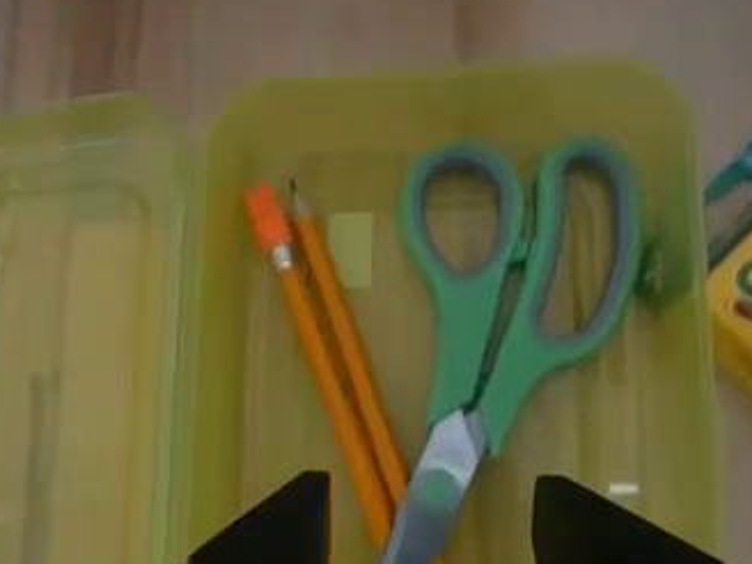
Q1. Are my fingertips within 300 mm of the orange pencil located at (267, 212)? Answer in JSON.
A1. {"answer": true}

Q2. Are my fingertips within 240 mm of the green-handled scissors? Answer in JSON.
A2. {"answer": true}

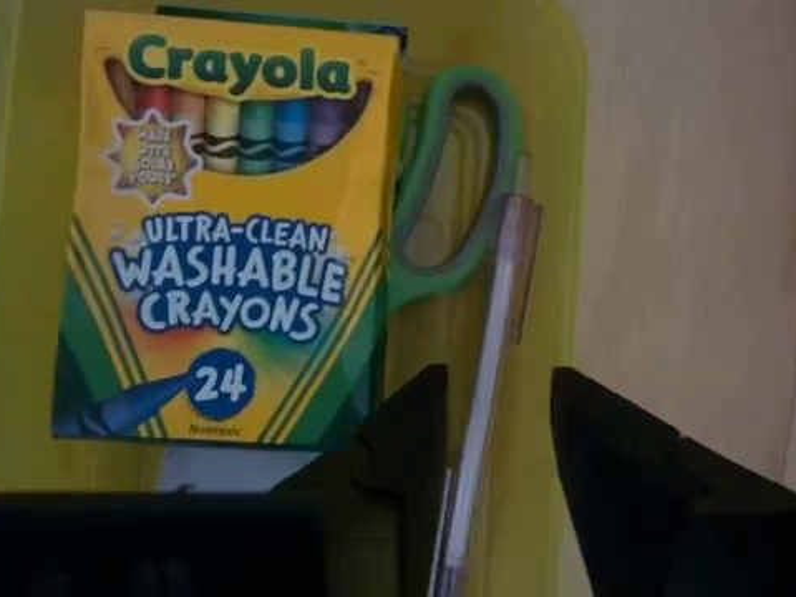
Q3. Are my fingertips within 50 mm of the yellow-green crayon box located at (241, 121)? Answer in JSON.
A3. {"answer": false}

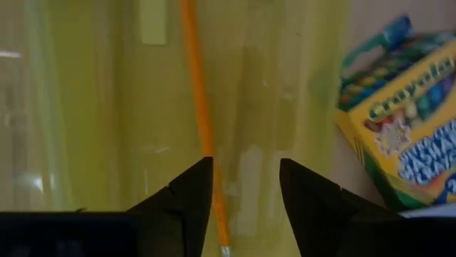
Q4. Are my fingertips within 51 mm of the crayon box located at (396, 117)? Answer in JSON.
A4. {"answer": false}

